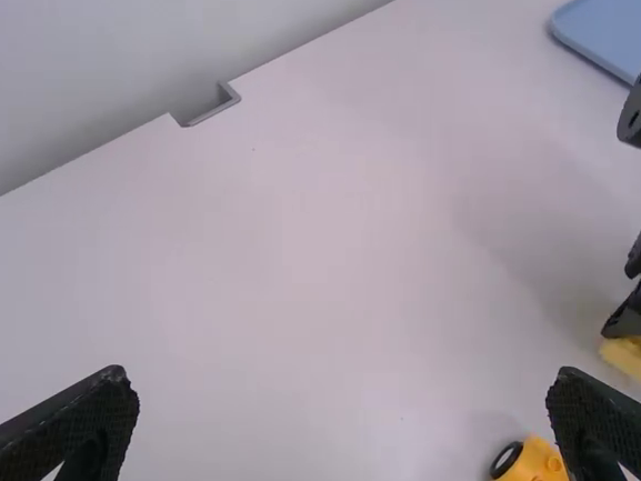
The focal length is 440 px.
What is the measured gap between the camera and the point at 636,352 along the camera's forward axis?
0.913 feet

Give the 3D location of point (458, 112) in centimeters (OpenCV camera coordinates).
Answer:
(13.5, -12.6, 41.9)

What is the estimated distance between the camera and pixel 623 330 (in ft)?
0.852

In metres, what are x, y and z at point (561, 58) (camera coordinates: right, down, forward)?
(0.263, -0.199, 0.456)

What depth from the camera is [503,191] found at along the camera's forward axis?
14.65 inches

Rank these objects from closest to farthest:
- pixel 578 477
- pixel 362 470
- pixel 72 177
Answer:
pixel 578 477 < pixel 362 470 < pixel 72 177

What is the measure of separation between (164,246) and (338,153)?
0.169 m

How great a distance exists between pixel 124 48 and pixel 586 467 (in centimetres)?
43.1

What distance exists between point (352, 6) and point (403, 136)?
21.2cm

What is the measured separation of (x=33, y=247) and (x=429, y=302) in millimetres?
316

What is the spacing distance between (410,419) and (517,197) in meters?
0.209

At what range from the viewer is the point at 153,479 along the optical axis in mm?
272

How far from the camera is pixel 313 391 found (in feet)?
0.969

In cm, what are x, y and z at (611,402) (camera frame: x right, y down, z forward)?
(5.0, 2.8, 7.3)

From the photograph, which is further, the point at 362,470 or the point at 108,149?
the point at 108,149

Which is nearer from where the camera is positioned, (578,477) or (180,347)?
(578,477)

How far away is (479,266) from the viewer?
0.338m

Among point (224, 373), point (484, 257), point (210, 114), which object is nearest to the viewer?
point (224, 373)

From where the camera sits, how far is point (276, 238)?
0.353 metres

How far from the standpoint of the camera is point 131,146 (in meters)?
0.406

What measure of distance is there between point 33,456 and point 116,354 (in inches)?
10.50

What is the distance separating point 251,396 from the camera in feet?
0.966

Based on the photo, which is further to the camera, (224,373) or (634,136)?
(224,373)
